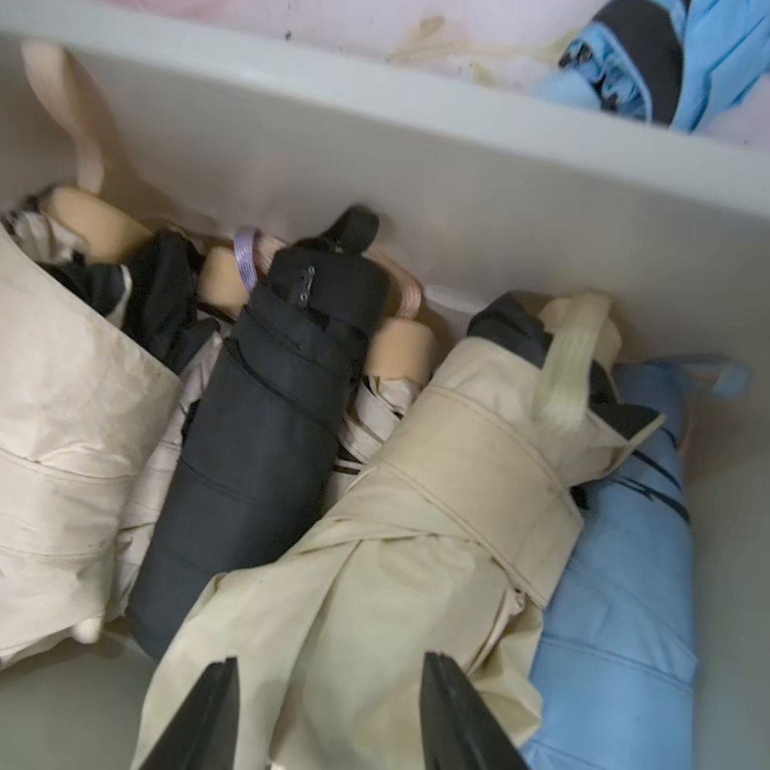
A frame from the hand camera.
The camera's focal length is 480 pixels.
<question>Measure the sideways offset of the beige umbrella from the jaws. Give it in mm. Answer in a sentence.</question>
<answer>It comes to 16 mm right.</answer>
<question>Compute the distance along the gripper's forward axis from the finger tips to the beige umbrella. Give it in mm. Tell me briefly.</question>
<answer>Roughly 36 mm ahead of the tips.</answer>
